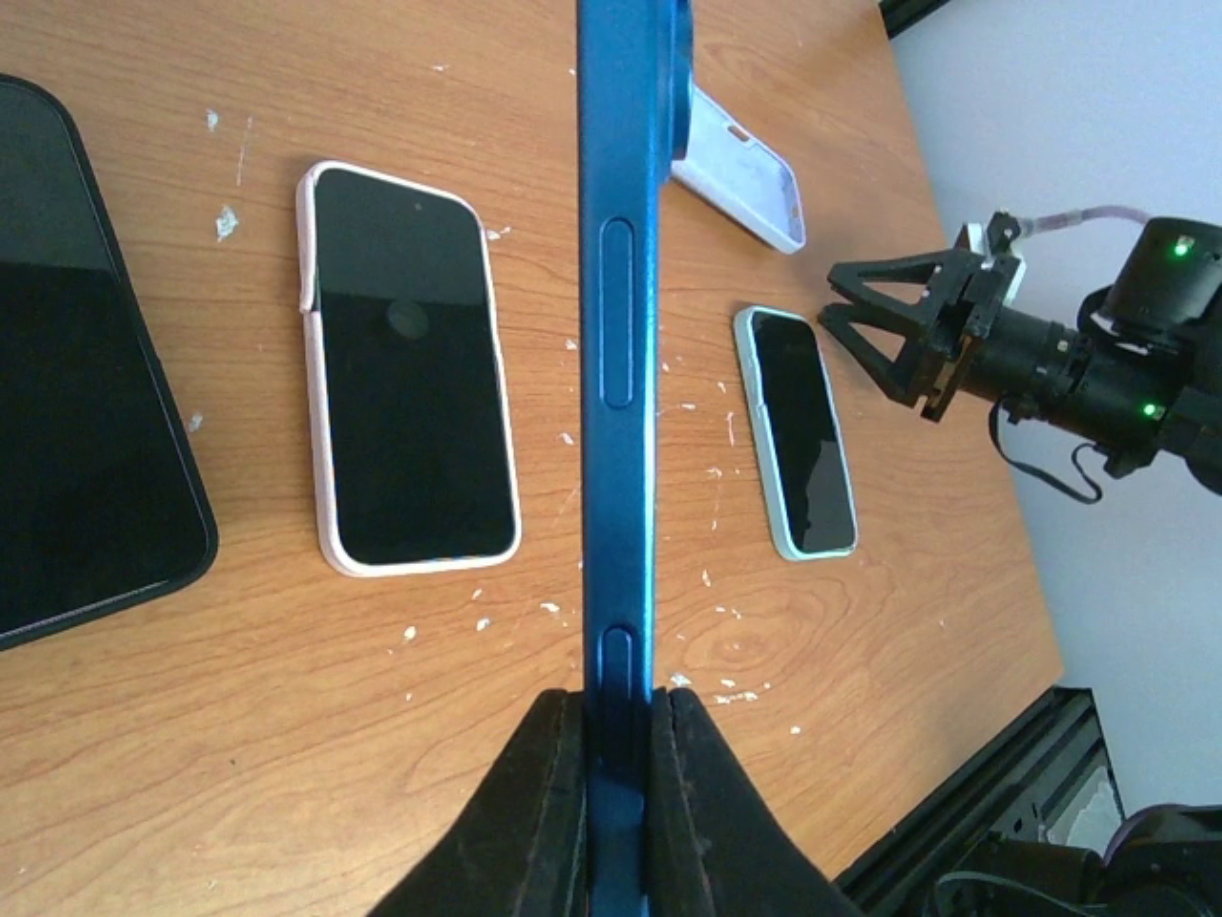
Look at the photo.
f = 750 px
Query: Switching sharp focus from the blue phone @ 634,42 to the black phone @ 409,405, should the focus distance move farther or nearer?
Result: farther
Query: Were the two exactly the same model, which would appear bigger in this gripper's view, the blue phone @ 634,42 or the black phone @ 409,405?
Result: the blue phone
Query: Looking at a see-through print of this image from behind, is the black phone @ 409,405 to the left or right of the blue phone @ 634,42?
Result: right
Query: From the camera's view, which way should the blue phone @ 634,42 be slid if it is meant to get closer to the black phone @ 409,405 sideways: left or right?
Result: left
